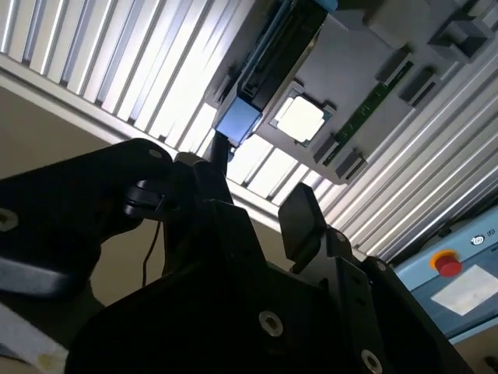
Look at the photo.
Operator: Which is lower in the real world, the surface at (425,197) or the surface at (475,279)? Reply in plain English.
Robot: It's the surface at (425,197).
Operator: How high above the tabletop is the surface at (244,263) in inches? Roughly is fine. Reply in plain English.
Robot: Its height is 12 in.
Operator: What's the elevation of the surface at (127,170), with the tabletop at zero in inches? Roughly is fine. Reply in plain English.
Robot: Its height is 11 in.
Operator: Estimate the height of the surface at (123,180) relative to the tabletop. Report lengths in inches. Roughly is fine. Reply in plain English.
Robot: Its height is 11 in.
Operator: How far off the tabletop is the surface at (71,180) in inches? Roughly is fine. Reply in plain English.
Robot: It's 11 in up.
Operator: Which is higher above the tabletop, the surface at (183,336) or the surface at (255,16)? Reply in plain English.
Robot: The surface at (183,336) is higher.
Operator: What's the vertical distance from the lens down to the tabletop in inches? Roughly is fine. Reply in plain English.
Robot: It's 14 in up.
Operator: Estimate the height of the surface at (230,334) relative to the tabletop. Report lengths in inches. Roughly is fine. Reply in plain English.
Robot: It's 12 in up.
